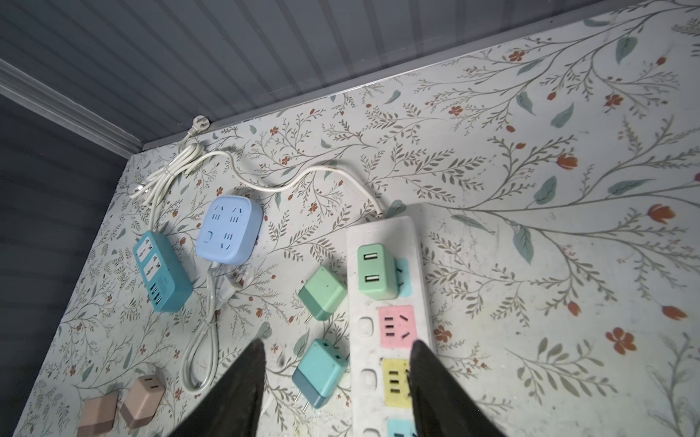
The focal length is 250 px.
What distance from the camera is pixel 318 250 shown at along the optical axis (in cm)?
32.8

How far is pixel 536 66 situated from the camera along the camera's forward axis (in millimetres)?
288

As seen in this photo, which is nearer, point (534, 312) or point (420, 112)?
point (534, 312)

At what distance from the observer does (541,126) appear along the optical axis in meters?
0.26

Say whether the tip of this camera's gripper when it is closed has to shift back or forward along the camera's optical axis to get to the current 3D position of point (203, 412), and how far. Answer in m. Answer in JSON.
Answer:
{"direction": "back", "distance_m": 0.033}

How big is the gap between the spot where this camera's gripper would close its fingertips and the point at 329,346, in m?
0.20

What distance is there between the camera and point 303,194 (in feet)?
1.22

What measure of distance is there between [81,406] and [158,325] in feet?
0.64

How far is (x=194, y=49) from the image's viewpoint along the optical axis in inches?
16.62

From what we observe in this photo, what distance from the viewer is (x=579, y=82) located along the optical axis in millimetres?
263

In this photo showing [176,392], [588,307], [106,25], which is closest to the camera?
[588,307]

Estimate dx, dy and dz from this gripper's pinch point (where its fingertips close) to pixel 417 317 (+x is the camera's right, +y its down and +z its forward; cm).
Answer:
(7.5, 3.9, 13.0)

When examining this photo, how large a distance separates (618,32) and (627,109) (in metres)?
0.10

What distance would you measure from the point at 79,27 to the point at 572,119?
715mm

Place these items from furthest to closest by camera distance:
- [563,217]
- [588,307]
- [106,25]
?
[106,25] → [563,217] → [588,307]

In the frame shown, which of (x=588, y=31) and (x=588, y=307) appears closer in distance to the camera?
(x=588, y=307)

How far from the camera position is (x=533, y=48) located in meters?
0.30

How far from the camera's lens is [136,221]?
542mm

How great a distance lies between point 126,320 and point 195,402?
229 mm

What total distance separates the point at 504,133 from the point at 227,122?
0.53 metres

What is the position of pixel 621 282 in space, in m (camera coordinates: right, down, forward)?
(0.231, 0.053, 0.199)

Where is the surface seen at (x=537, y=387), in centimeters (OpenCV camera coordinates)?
(16.3, 13.3, 19.8)

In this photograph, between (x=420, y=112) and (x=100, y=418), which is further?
(x=100, y=418)

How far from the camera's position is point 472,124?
0.975ft

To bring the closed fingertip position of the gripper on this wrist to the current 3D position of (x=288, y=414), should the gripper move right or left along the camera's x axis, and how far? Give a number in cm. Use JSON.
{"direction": "left", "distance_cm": 5.3}

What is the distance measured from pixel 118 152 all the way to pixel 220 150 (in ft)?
1.47

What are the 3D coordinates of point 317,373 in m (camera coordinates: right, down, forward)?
(-0.020, 0.152, 0.248)
